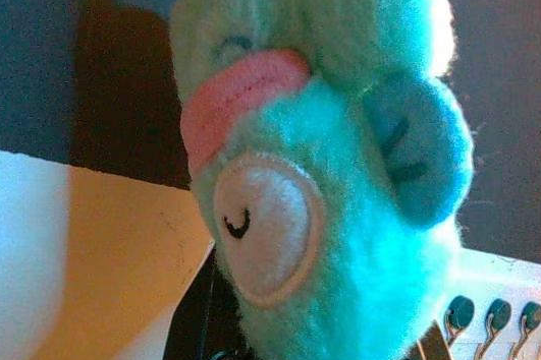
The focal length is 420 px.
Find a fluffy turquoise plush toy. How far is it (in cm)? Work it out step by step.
Location: (323, 186)
Endpoints: (191, 187), (472, 141)
Apparent size = √((472 - 191)² + (187 - 141)²) = 285 px
True size ≈ 4.1 cm
Distance = focal length × true size / apparent size = 420 × 4.1 / 285 = 6.0 cm
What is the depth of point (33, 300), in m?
0.102
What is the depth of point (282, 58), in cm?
6.3
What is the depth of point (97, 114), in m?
0.106
